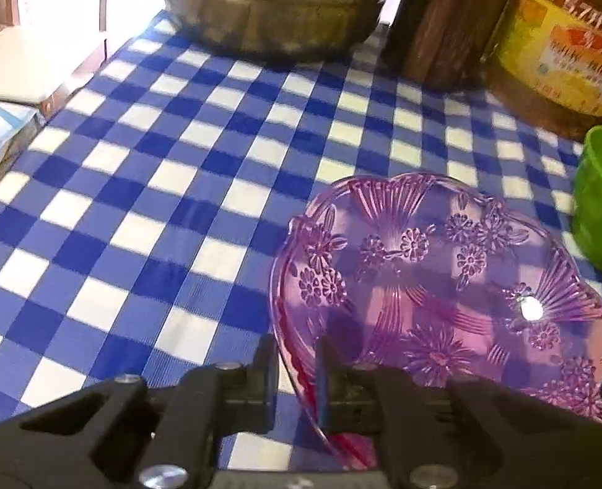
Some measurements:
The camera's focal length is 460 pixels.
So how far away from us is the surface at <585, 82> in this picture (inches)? About 15.7 inches from the camera.
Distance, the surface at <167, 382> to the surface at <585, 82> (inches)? Around 18.8 inches.
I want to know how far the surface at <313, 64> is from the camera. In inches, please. It's roughly 18.1 inches from the lens.
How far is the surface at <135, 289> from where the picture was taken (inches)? I'd estimate 10.0 inches.
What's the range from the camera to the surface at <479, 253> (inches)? Approximately 9.5 inches.
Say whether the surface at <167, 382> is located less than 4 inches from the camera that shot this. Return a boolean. False
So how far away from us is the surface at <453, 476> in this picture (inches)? Close to 2.4 inches.
